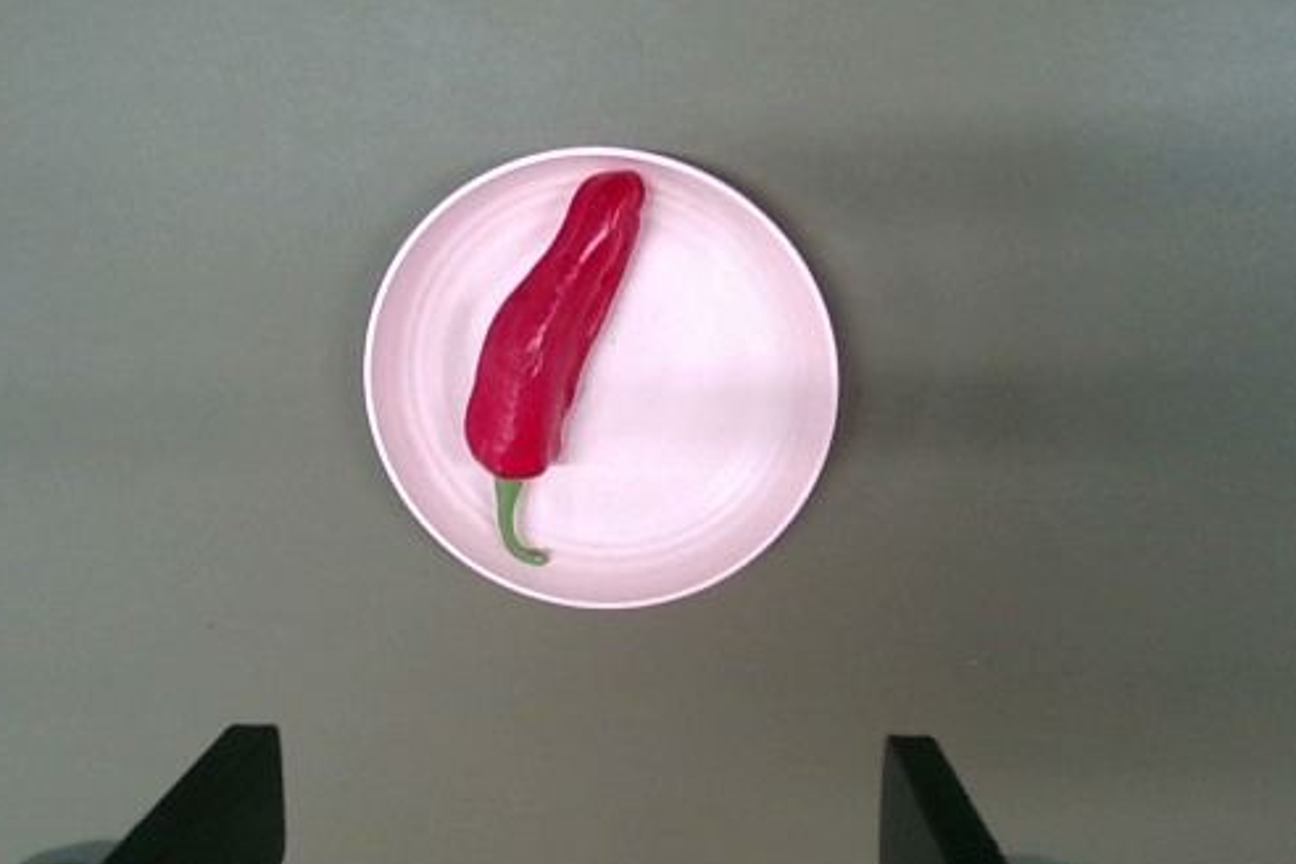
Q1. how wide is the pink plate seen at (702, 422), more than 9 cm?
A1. Yes

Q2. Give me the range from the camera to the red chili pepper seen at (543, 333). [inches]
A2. About 15.8 in

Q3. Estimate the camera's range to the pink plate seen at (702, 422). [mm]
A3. About 446 mm

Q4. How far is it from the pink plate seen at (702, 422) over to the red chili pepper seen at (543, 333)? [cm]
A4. About 8.6 cm

